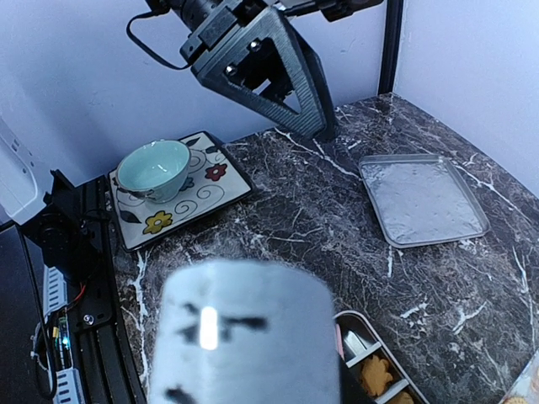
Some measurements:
(1) Along the approach axis, how far is the flower-patterned tray seen at column 216, row 183 ahead of the jaws?
(A) 129 cm (B) 243 cm (C) 36 cm (D) 68 cm
Solution: (C)
(2) Shift the hand to face the brown cookie seen at column 379, row 369: how much over and up or down?
(A) right: 4 cm, down: 0 cm (B) left: 4 cm, down: 0 cm
Solution: (A)
(3) From the wrist camera view, is the flower-patterned tray seen at column 216, row 183 on the gripper's left side?
(A) No (B) Yes
Solution: (B)
